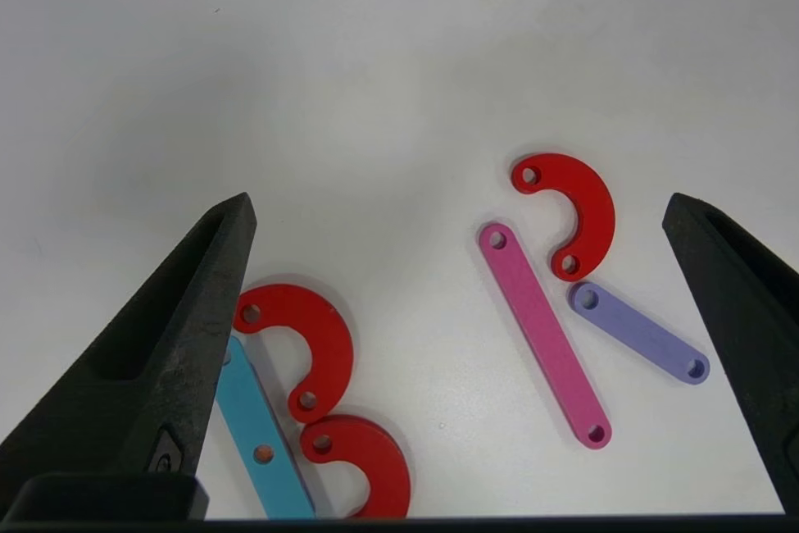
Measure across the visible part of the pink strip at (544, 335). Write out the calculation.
Real size: about 13.3 cm
Opposite edges: (488, 224), (602, 448)
Apparent size = sqrt((602 - 488)^2 + (448 - 224)^2) = 251 px
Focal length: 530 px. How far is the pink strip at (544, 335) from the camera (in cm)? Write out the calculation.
Depth = focal length * real size / apparent size = 530 * 13.3 / 251 = 28.1 cm
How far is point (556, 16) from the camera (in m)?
0.284
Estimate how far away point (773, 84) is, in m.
0.298
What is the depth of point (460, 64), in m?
0.277
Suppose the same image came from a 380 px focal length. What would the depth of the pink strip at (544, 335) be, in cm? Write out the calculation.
Depth = focal length * real size / apparent size = 380 * 13.3 / 251 = 20.1 cm
